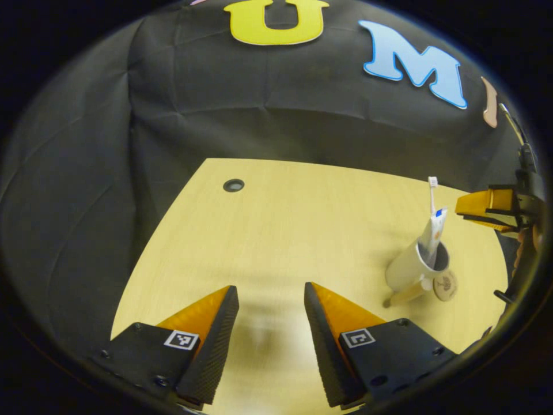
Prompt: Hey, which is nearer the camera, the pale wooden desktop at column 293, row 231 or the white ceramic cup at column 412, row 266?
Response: The white ceramic cup is closer to the camera.

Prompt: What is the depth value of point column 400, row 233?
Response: About 369 millimetres from the camera.

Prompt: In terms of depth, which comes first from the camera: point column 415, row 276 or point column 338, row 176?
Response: That would be point column 415, row 276.

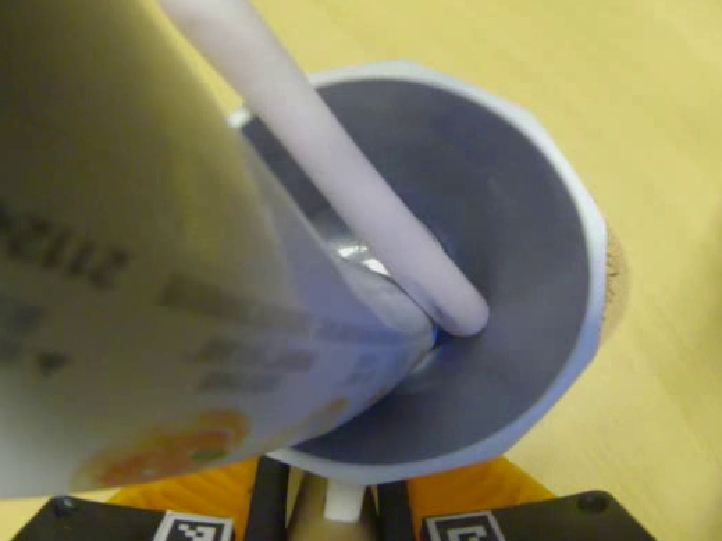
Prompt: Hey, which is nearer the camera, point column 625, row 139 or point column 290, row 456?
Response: Point column 290, row 456 is closer to the camera.

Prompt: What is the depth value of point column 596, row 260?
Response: About 83 millimetres from the camera.

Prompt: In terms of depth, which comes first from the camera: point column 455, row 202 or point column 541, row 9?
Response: That would be point column 455, row 202.

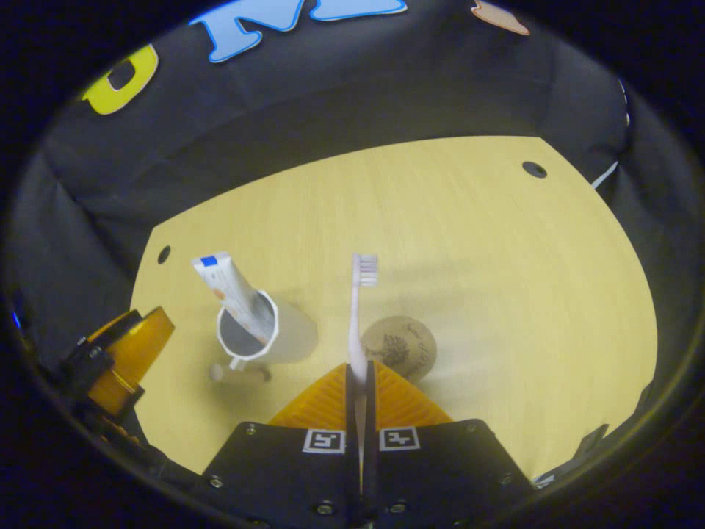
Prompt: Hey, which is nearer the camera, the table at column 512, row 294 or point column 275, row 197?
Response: The table at column 512, row 294 is closer to the camera.

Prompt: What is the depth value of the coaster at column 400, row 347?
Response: About 278 millimetres from the camera.

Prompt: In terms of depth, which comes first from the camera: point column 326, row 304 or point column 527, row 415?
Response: That would be point column 527, row 415.

